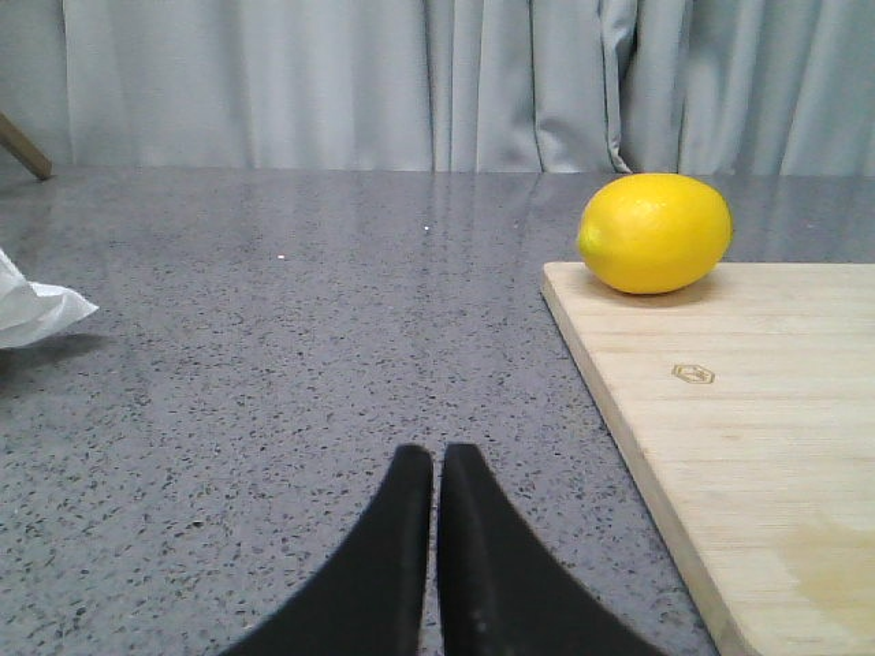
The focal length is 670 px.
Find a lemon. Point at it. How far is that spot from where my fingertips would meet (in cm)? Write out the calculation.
Where the fingertips would meet: at (436, 492), depth ≈ 11.6 cm
Lemon: at (656, 231), depth ≈ 33.5 cm
Forward = object depth - fingertip depth = 33.5 - 11.6 = 21.9 cm
Right of the fingertips ≈ 10.9 cm
Down from the fingertips ≈ -6.7 cm
Straight-line distance = sqrt(forward^2 + right^2 + down^2) = sqrt(21.9^2 + 10.9^2 + (-6.7)^2) = 25.4 cm
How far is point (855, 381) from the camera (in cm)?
28.9
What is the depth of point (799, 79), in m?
0.71
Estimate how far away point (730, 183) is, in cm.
69.5
